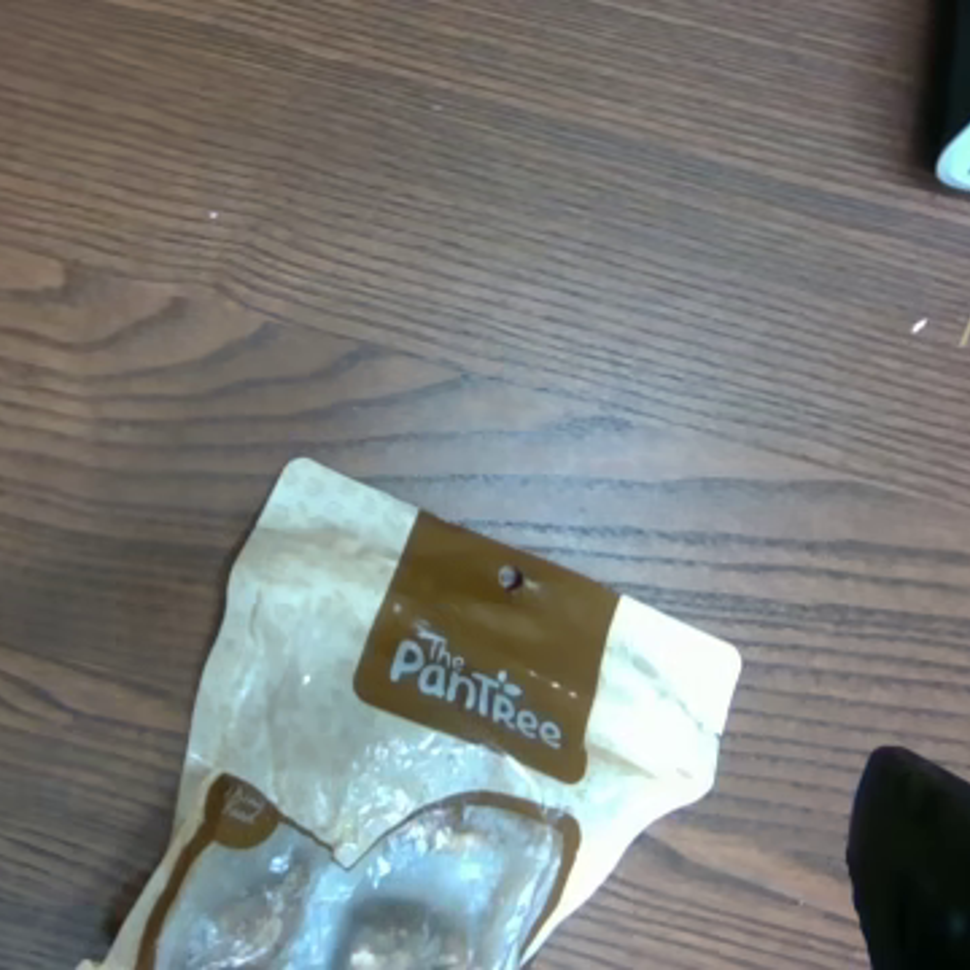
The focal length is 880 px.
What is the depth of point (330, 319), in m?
0.285
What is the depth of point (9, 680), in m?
0.274
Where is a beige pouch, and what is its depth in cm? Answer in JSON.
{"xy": [462, 712], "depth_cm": 24.7}
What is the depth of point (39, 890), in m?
0.269
